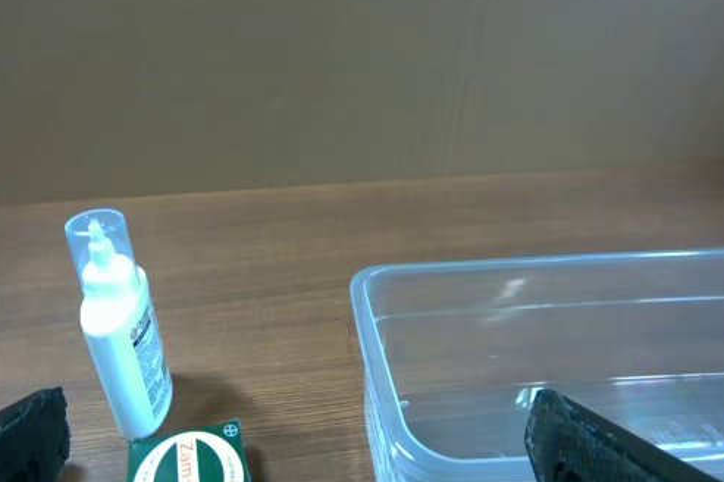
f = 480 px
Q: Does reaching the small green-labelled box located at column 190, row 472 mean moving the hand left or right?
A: Left.
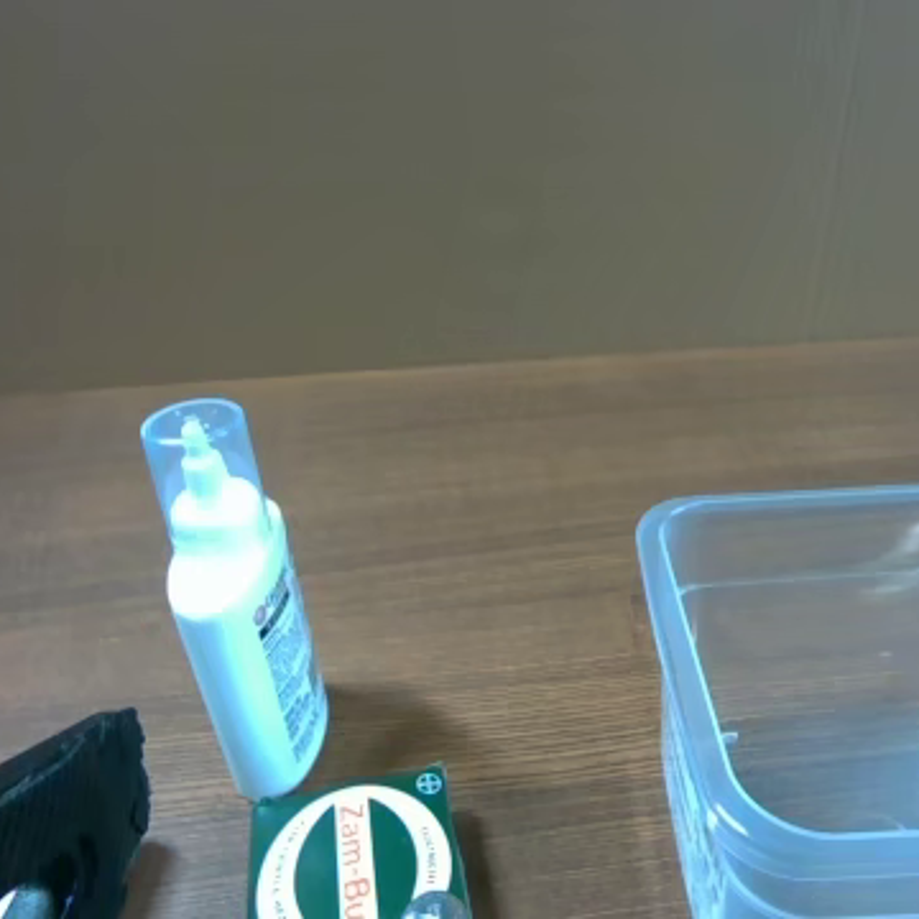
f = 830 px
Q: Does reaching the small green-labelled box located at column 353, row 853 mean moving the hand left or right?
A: Left.
